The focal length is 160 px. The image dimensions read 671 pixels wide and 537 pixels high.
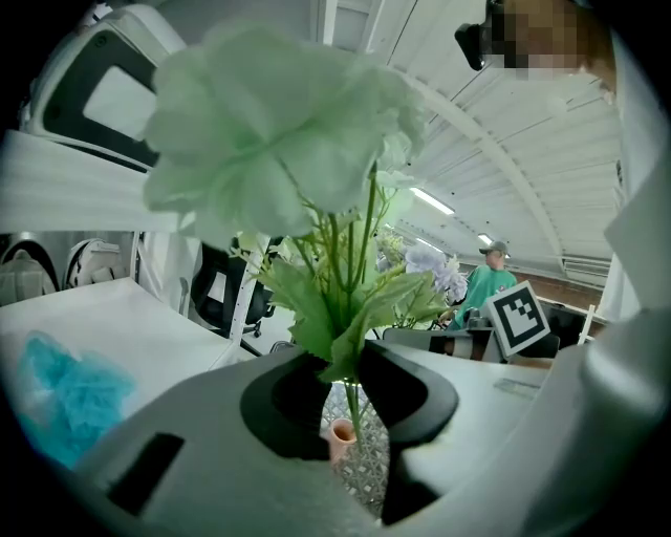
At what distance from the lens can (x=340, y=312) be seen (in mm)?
87

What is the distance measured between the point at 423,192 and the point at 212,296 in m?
2.90

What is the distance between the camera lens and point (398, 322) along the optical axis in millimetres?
206

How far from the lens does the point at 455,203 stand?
267.6 centimetres

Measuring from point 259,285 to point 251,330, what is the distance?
745 mm

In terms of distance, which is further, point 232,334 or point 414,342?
point 232,334

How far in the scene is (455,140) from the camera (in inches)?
53.66

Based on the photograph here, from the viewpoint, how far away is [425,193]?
2.24 metres

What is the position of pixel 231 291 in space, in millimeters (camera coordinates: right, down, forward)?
(-572, 127, 735)

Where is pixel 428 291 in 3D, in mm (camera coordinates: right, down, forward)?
(110, 30, 181)

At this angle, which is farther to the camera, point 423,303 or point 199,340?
point 199,340

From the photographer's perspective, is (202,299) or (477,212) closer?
(202,299)

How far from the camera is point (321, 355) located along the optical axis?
8.1cm

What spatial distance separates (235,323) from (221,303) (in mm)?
398

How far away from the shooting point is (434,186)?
8.227 ft

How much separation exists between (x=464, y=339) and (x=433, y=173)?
9.858 ft

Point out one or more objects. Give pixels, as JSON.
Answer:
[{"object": "vase", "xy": [342, 439]}, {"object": "stems", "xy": [353, 403]}]

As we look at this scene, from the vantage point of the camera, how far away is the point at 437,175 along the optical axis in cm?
220.1
